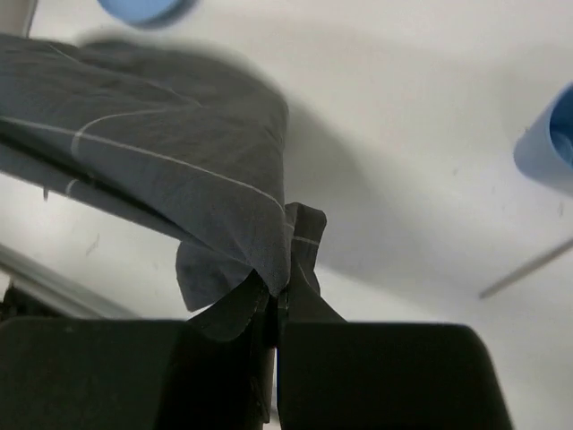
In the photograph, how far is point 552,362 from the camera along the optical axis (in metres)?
0.388

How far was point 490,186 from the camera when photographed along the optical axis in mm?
409

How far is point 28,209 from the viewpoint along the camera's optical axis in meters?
0.606

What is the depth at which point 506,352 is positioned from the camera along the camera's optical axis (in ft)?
1.317

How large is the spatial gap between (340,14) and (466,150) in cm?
24.1

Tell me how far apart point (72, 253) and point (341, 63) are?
20.48 inches

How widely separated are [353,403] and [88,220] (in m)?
0.640

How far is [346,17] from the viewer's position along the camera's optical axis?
18.06 inches

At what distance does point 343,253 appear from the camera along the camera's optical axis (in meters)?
0.452

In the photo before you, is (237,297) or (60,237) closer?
(237,297)

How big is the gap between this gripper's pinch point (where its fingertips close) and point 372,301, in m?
0.325

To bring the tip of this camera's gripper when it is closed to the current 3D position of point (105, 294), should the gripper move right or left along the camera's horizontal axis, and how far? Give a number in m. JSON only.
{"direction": "left", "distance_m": 0.298}

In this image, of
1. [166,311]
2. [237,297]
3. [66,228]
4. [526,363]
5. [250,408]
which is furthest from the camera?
[66,228]

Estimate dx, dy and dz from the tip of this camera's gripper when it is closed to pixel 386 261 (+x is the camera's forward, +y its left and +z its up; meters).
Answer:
(0.289, -0.120, -0.042)

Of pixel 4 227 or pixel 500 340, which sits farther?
pixel 4 227

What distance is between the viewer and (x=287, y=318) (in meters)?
0.077

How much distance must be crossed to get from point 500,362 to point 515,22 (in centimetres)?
39.5

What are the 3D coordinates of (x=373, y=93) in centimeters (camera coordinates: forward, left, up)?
(44.7, -10.1, 15.2)

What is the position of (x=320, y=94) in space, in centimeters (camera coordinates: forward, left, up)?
(46.6, -3.5, 15.6)

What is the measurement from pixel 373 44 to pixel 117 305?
0.536 metres

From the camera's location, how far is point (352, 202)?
450mm

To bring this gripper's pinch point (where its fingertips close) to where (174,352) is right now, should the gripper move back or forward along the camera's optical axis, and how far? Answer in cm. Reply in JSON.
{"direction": "back", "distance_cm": 11.7}

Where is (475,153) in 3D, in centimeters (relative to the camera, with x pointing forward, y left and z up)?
(41.4, -21.5, 7.0)

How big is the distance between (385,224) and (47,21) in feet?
2.166

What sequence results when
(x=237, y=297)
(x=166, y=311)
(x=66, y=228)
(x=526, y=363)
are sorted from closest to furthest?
(x=237, y=297)
(x=526, y=363)
(x=166, y=311)
(x=66, y=228)

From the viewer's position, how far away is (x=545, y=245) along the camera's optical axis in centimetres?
39.2

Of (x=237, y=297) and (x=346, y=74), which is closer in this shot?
(x=237, y=297)
